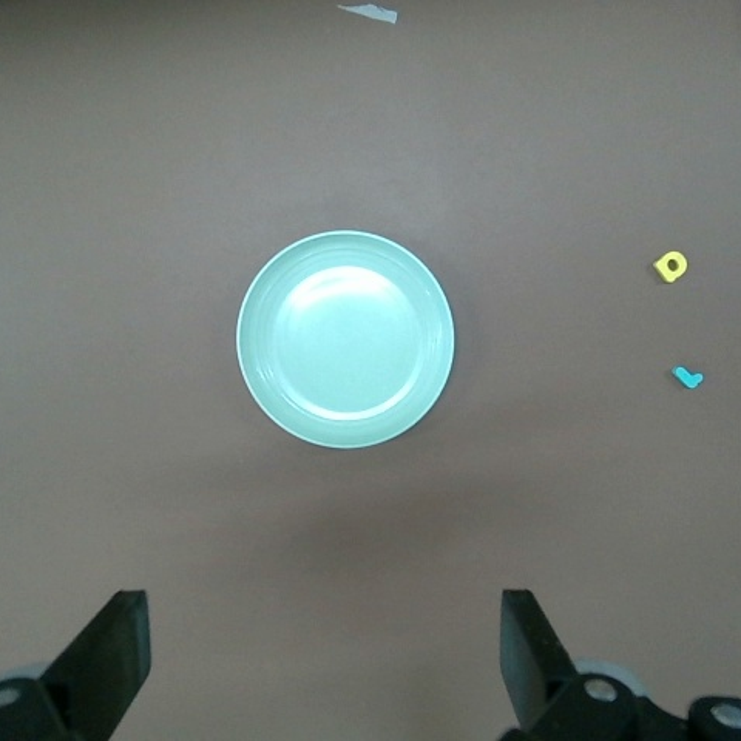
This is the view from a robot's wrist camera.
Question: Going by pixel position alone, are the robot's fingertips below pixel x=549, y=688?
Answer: No.

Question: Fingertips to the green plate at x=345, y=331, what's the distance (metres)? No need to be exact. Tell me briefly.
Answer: Distance is 0.41 metres.

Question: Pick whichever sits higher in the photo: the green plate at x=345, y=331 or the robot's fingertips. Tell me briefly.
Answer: The green plate at x=345, y=331 is higher in the photo.

